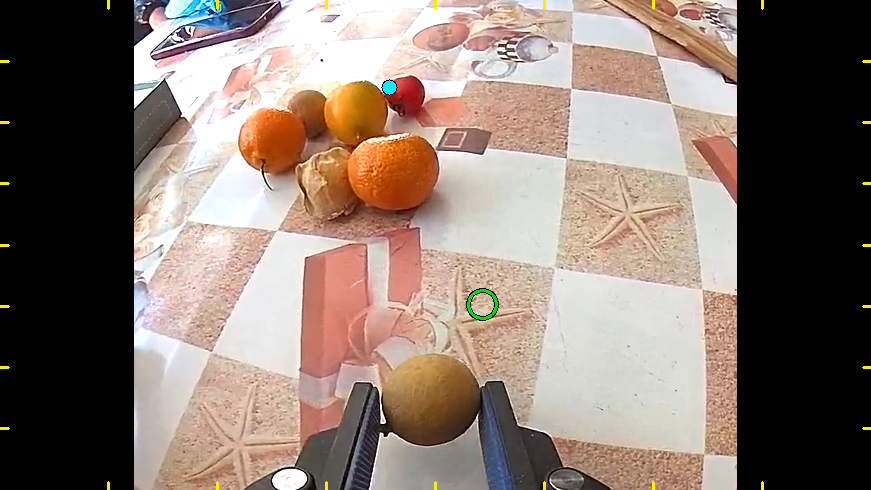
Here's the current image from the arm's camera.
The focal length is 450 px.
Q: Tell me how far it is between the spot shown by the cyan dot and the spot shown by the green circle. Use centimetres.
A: Approximately 14.0 cm
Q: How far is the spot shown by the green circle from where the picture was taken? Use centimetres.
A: Approximately 16.4 cm
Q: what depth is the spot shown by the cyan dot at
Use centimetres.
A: Approximately 23.9 cm
